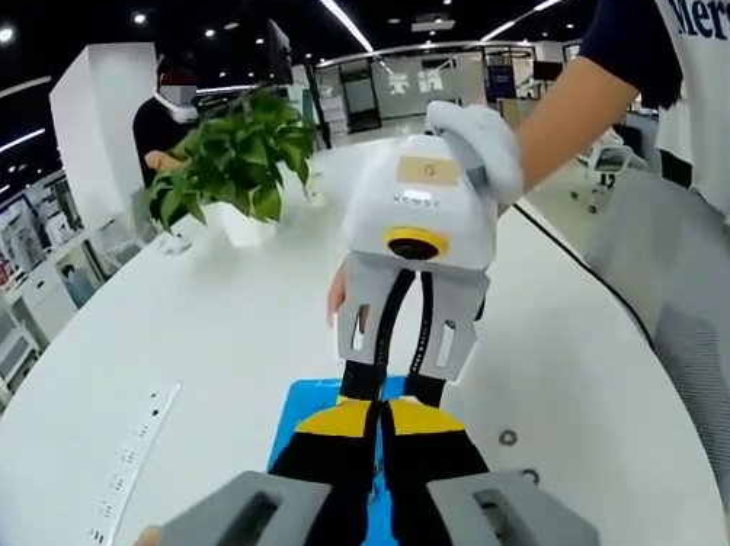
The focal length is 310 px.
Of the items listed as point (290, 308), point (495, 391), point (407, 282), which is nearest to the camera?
point (407, 282)

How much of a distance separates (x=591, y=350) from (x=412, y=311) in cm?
22.3

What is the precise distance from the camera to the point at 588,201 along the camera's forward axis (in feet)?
6.979

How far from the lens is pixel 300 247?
605 mm

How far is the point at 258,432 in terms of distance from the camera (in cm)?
26.4

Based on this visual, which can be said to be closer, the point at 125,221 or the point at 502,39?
the point at 125,221

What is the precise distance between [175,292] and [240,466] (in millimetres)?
445

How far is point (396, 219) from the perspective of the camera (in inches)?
5.13

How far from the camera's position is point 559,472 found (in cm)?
16.8

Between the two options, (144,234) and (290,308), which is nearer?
(290,308)

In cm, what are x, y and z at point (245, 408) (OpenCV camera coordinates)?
(-13.1, 14.8, 29.2)

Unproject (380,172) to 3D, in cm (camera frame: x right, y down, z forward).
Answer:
(0.7, -4.5, 13.3)

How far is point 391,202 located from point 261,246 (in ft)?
1.909

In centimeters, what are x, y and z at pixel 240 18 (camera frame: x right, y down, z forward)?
(-165.7, -328.5, 269.4)

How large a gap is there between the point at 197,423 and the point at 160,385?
0.107m

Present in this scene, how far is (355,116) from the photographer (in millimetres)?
5550

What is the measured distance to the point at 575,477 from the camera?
0.520 ft

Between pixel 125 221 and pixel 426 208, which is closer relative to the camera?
pixel 426 208

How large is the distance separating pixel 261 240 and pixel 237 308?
24.5 cm

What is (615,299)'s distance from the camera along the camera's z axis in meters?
0.299

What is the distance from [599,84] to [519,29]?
6.332m

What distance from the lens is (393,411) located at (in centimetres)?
10.6

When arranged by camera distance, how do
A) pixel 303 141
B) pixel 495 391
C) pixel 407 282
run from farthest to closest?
pixel 303 141 > pixel 495 391 > pixel 407 282
